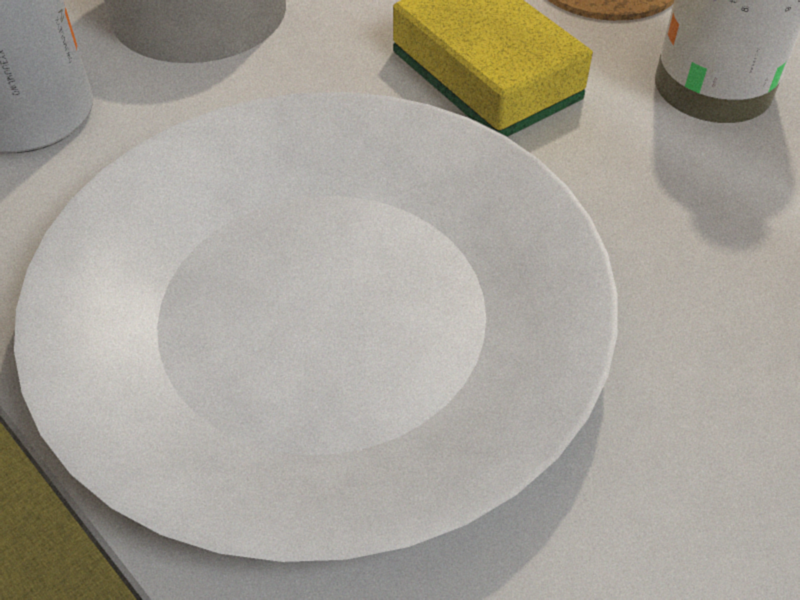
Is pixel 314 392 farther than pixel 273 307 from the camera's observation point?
No

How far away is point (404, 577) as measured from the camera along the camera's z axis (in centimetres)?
32.5

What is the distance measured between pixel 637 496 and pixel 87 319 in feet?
0.733

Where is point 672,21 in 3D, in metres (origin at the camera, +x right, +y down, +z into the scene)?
(0.134, -0.137, 0.463)

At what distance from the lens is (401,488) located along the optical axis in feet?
1.086

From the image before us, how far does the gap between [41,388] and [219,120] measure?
0.515 ft

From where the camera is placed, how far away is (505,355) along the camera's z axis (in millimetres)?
374

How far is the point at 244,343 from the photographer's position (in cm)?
38.2

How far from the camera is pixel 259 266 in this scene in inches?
16.07

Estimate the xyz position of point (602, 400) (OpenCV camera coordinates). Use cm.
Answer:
(7.9, 3.9, 37.0)

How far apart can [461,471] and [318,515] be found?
0.052 meters

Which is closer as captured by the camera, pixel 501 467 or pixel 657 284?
pixel 501 467

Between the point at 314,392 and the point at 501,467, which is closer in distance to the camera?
the point at 501,467

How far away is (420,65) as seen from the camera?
494mm

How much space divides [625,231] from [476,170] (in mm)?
73

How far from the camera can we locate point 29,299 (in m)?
0.371

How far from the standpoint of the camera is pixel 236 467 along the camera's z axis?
0.342m
